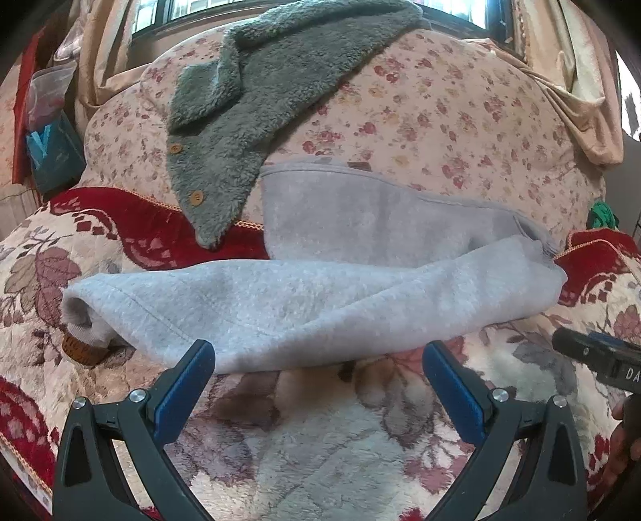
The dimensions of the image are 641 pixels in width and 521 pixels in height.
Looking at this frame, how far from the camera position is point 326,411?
0.560 feet

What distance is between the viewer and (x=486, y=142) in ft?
1.25

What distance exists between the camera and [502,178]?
1.288ft

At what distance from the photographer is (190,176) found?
375 millimetres

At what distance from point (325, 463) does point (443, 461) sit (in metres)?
0.09

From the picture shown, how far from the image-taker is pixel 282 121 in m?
0.36

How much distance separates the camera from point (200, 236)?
37.6cm

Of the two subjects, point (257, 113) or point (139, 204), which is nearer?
point (257, 113)

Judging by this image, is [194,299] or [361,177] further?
[361,177]

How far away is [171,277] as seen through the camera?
0.605 feet

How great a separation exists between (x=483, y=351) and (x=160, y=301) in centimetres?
32.5

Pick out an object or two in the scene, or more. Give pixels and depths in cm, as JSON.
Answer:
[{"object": "grey-green fuzzy jacket", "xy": [248, 92], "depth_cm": 34.2}, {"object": "rose-print cover", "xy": [441, 112], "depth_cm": 36.8}, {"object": "floral plush blanket", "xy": [321, 433], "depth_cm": 15.4}]

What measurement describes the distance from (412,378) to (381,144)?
1.224 feet

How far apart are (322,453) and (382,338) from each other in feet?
0.36

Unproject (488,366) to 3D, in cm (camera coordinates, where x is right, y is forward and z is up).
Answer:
(18.4, 20.4, -10.5)

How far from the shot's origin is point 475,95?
35.0 centimetres

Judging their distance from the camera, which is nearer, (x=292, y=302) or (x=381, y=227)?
(x=292, y=302)

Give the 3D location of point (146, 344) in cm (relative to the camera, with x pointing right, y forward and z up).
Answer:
(-12.4, 13.9, -5.4)
